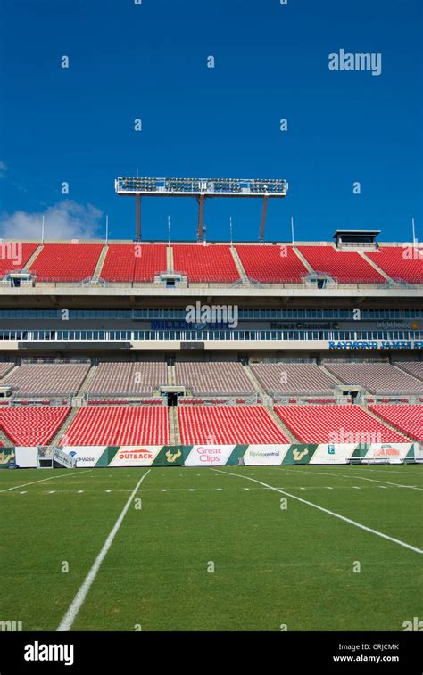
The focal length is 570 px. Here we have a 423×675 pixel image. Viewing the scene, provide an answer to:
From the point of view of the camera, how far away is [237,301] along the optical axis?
51.2 m

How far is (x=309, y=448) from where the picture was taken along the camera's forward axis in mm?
30938

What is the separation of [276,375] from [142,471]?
74.8 feet

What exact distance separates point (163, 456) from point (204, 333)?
67.2 feet

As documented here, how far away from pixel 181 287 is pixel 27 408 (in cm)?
1719

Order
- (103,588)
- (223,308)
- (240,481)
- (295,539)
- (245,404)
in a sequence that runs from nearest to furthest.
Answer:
(103,588), (295,539), (240,481), (245,404), (223,308)

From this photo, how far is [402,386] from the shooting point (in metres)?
46.2

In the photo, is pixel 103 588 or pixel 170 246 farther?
pixel 170 246

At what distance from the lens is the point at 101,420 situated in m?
39.2

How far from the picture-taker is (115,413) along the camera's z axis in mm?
40906

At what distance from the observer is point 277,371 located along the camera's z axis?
4888 cm

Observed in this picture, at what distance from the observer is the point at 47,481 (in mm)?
21125

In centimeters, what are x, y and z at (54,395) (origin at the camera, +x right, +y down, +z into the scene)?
(-1184, 439, 4281)

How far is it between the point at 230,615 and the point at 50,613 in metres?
1.79

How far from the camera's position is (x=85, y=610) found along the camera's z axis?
5.70 metres

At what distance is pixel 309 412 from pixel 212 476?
2009 centimetres

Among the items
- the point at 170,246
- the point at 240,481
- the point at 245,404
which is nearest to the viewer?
the point at 240,481

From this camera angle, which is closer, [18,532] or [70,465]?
[18,532]

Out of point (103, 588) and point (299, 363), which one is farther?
point (299, 363)

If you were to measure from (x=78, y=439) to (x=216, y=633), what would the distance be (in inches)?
1242

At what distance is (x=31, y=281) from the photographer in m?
49.4

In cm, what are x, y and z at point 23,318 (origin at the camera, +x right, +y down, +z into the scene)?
(-1646, -164, 4962)

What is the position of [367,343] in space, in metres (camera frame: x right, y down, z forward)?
(13.95, 0.56, 50.72)
